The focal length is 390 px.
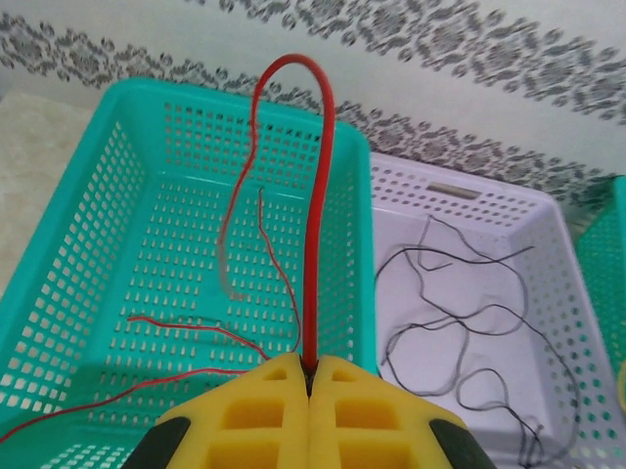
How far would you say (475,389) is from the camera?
408mm

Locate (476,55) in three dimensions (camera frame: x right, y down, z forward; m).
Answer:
(0.167, -0.179, 0.374)

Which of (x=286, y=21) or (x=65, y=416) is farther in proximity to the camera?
(x=286, y=21)

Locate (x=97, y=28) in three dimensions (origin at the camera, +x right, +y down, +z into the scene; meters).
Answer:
(-0.212, -0.212, 0.386)

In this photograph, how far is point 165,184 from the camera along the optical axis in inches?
17.34

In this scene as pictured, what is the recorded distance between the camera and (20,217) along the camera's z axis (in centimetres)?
38.8

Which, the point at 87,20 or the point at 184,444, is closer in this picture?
the point at 184,444

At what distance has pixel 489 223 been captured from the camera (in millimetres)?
508

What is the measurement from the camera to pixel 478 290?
0.470 meters

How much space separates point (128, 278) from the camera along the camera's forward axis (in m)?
0.379

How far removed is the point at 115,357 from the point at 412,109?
39.7 cm

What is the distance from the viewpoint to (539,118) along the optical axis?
42.9 cm

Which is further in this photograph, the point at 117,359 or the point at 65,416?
the point at 117,359

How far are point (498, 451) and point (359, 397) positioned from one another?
0.403 metres

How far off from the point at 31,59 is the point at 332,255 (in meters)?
0.397

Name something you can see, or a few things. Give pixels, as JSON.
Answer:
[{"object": "red cable", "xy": [319, 195]}]

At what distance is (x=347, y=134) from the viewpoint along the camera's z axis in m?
0.406

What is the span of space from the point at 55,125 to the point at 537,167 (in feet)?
1.967
